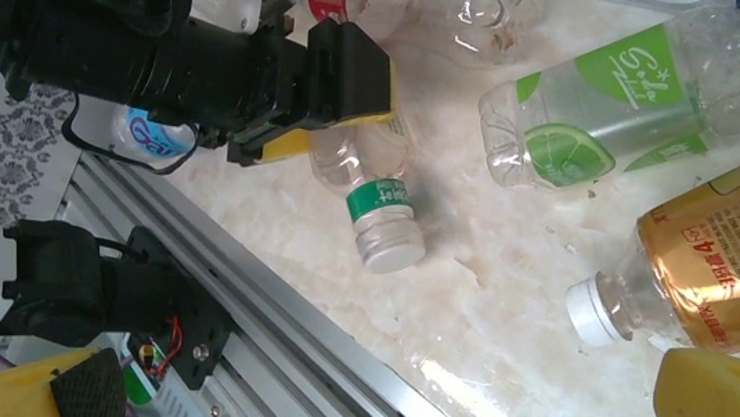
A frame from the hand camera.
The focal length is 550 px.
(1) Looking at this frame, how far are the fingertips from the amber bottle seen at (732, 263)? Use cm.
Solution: 16.3
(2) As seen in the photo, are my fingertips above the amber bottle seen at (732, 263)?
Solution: no
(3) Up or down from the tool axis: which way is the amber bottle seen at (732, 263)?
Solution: down
